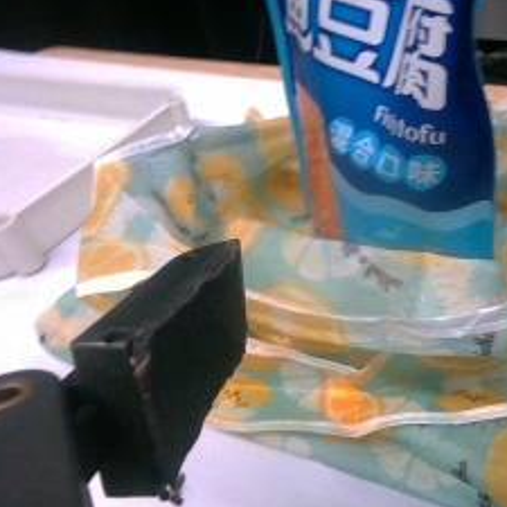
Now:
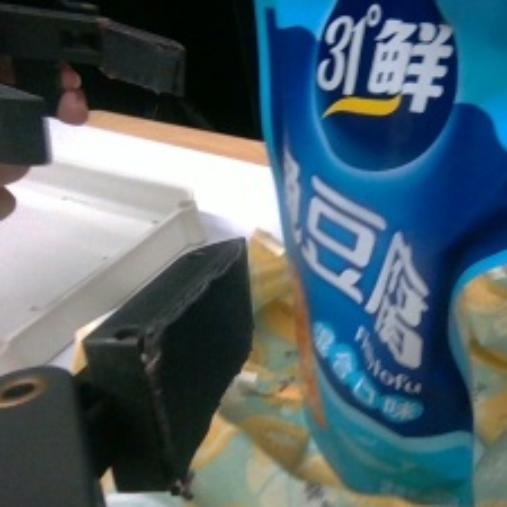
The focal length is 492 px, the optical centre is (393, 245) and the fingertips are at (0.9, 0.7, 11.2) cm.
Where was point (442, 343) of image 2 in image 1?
[467, 70]
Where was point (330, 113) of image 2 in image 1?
out of view
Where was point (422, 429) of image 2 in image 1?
[446, 197]
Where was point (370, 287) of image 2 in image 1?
[386, 63]
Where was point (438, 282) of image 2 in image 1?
out of view
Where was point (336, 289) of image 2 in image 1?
[352, 76]
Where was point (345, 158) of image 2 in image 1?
out of view
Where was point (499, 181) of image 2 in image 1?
out of view
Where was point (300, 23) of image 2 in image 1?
out of view
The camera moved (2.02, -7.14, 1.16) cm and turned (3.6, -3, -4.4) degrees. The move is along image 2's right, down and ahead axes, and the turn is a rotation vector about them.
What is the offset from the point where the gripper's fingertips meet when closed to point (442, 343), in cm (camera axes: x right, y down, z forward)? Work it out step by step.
In image 1: (467, 70)
Lens distortion: small
With the camera's turn undone = (467, 70) rotated by (-3.6, 3, 4.4) degrees = (504, 110)
Shift in y = 110 - 343 = -233 px
Pixels from centre = 110 - 245 = -135 px
Depth = (focal length × move down - pixels from centre × move ahead) / shift = (492 × (-7.14) - (-135) × 1.16) / (-233) = (-3512.88 - (-156.6)) / (-233) = -3356.28 / (-233) = 14.4 cm
Right of the camera = (x - centre x) × depth / focal length = (442 - 393) × 14.4 / 492 = 1.4 cm
Down from the camera = (y - centre y) × depth / focal length = (343 - 245) × 14.4 / 492 = 2.9 cm
From the fingertips = (right, down, depth) - fingertips = (1.4, 2.9, 14.4) - (0.9, 0.7, 11.2) = (0.5, 2.2, 3.2) cm
Between the fingers? no
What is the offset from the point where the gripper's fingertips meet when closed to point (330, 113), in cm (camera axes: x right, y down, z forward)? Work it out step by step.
In image 1: out of view, so can't triangulate
Estimated depth ≈ 17.3 cm
Right of the camera = (x - centre x) × depth / focal length = (330 - 393) × 17.3 / 492 = -2.2 cm
Down from the camera = (y - centre y) × depth / focal length = (113 - 245) × 17.3 / 492 = -4.6 cm
From the fingertips = (right, down, depth) - fingertips = (-2.2, -4.6, 17.3) - (0.9, 0.7, 11.2) = (-3.1, -5.3, 6.1) cm
Between the fingers? no
